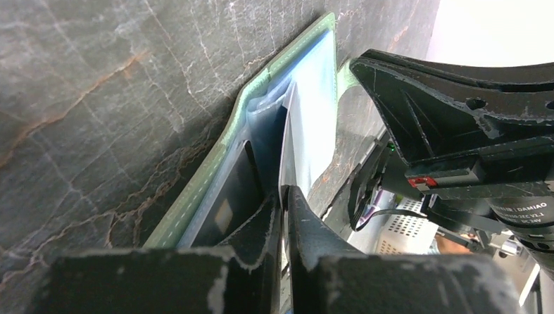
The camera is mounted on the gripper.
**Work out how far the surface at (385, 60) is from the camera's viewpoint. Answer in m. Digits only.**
0.192

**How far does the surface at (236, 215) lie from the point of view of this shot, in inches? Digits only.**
5.3

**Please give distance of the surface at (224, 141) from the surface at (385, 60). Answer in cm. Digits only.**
13.1

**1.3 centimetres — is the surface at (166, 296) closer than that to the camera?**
no

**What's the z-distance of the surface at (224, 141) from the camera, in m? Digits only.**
0.114

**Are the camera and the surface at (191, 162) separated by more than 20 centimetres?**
no

